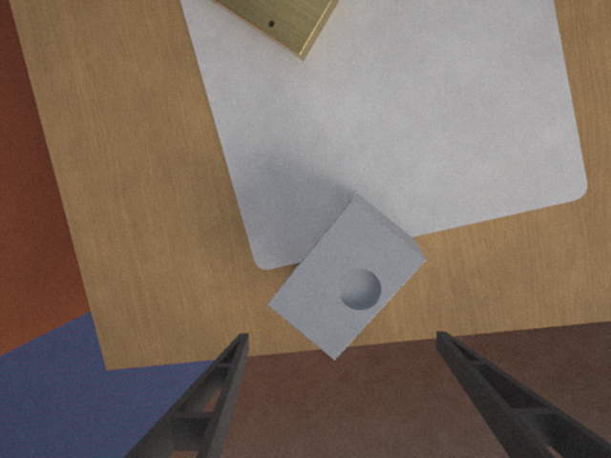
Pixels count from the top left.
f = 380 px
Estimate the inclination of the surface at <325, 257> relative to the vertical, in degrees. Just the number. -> 90
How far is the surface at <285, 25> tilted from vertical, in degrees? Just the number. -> 90
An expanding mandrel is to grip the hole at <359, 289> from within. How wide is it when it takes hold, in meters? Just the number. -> 0.03
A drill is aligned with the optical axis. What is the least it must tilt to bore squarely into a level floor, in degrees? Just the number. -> 13
